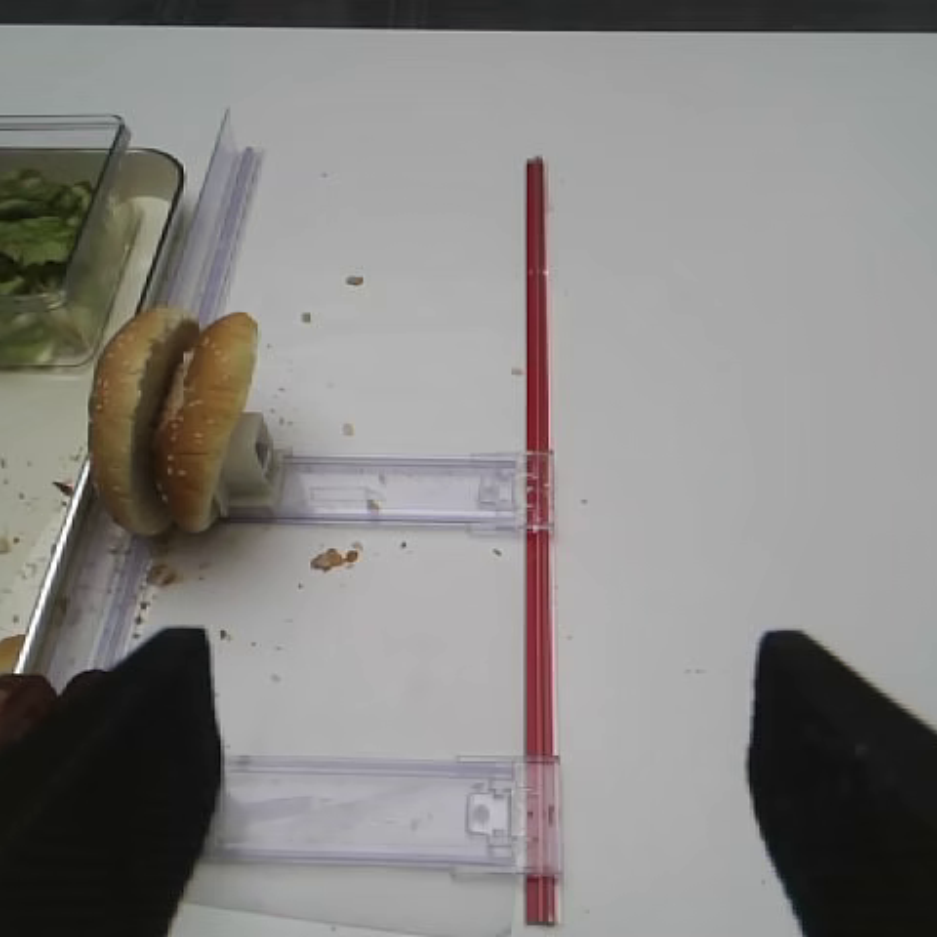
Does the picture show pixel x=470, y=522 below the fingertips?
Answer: no
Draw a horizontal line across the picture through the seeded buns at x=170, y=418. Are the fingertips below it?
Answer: yes
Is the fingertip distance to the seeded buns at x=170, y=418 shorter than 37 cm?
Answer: yes
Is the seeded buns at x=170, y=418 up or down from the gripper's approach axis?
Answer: down
